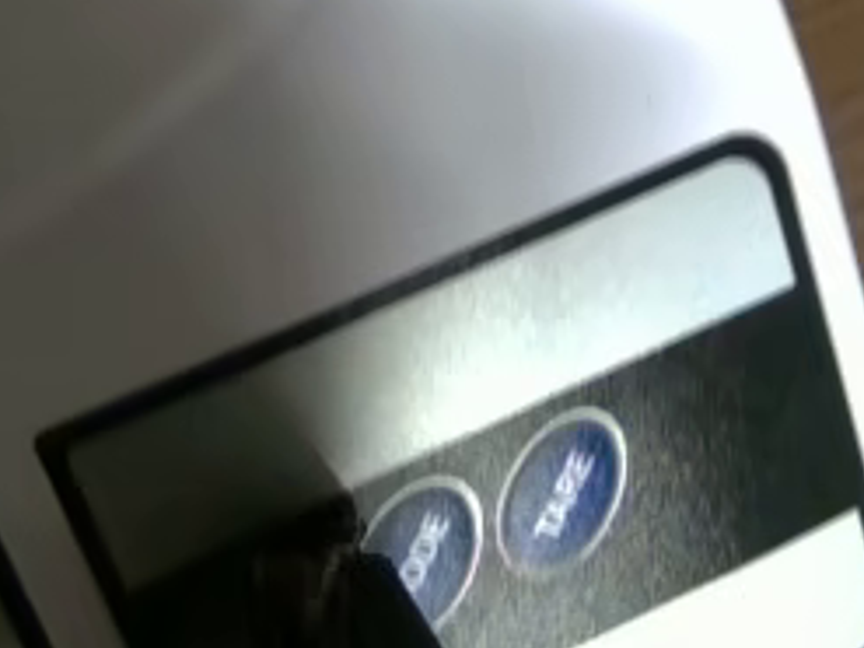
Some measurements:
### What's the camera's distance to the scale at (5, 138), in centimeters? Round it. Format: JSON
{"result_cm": 9}

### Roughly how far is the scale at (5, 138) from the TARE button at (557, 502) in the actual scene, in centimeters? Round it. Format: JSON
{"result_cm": 6}

